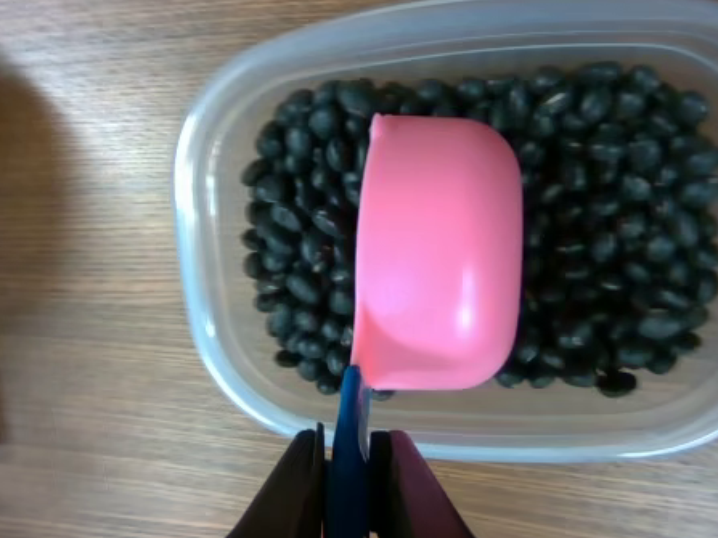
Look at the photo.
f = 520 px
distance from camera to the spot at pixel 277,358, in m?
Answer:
0.167 metres
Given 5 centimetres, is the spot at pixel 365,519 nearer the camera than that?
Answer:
no
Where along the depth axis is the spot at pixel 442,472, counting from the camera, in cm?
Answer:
23.4 centimetres
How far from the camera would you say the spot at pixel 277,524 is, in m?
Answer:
0.061 metres
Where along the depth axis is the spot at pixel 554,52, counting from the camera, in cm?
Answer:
13.0 centimetres
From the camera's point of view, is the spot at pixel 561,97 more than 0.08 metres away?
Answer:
yes
